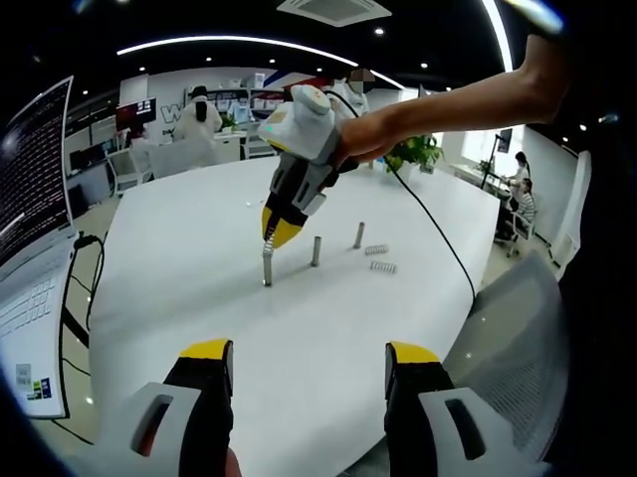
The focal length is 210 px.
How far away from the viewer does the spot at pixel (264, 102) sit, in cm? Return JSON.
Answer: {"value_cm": 469}
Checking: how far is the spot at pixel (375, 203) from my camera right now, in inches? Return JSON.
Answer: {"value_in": 26}
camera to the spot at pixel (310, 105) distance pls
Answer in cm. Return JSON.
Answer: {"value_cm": 16}
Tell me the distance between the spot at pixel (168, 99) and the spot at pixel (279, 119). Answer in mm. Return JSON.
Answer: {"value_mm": 6100}
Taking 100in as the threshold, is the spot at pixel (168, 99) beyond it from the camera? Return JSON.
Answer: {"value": true}
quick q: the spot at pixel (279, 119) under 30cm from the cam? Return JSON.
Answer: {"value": true}
